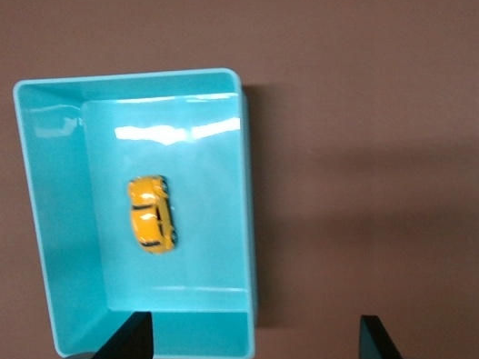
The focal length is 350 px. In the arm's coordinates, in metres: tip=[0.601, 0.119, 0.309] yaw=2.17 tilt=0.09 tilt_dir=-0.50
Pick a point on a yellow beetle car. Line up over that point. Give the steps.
Yellow beetle car: pixel (152, 224)
Where the gripper would land: (290, 218)
Offset right in the image ≈ -0.176 m
Offset up in the image ≈ -0.001 m
Image right, in the arm's axes = (cos(yaw), sin(yaw)) = (cos(2.17), sin(2.17)) = (-0.564, 0.826)
Image up, in the arm's axes = (-sin(yaw), cos(yaw)) = (-0.826, -0.564)
Move = offset right × image right + offset up × image up = -0.176 × (-0.564, 0.826) + (-0.001) × (-0.826, -0.564) = (0.100, -0.145) m
Target = tip + move = (0.601, 0.119) + (0.100, -0.145) = (0.701, -0.026) m
Distance to move = √(0.100² + (-0.145)²) = 0.176 m
Lined up already (within 0.02 m)? 0.176 ≥ 0.02, so no
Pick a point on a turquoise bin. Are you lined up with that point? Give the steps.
Turquoise bin: pixel (95, 134)
Where the gripper would land: (290, 218)
Offset right in the image ≈ -0.260 m
Offset up in the image ≈ 0.119 m
Image right, in the arm's axes = (cos(yaw), sin(yaw)) = (cos(2.17), sin(2.17)) = (-0.564, 0.826)
Image up, in the arm's axes = (-sin(yaw), cos(yaw)) = (-0.826, -0.564)
Move = offset right × image right + offset up × image up = -0.260 × (-0.564, 0.826) + 0.119 × (-0.826, -0.564) = (0.048, -0.282) m
Target = tip + move = (0.601, 0.119) + (0.048, -0.282) = (0.649, -0.163) m
Distance to move = √(0.048² + (-0.282)²) = 0.286 m
Lined up (within 0.02 m)? 0.286 ≥ 0.02, so no
